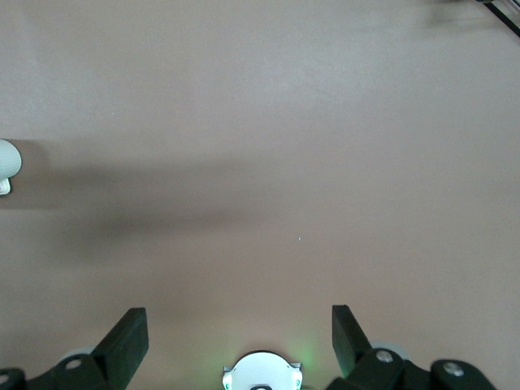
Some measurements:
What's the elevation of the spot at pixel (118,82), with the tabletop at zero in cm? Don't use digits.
Zero centimetres
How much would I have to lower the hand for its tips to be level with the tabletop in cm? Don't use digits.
Forty-seven centimetres
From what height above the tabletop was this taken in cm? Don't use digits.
Sixty-one centimetres
